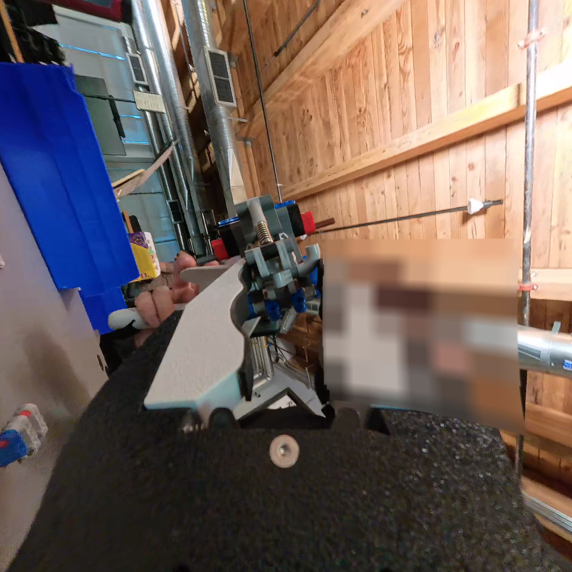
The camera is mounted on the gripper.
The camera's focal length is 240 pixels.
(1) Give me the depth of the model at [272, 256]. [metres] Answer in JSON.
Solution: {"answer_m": 0.13}
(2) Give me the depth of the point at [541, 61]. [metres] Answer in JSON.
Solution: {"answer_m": 1.60}
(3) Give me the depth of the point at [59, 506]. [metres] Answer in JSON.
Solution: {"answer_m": 0.05}
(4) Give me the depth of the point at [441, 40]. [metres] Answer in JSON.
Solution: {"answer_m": 1.97}
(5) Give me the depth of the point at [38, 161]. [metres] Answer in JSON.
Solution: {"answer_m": 0.30}
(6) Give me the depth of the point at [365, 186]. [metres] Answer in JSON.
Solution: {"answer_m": 2.88}
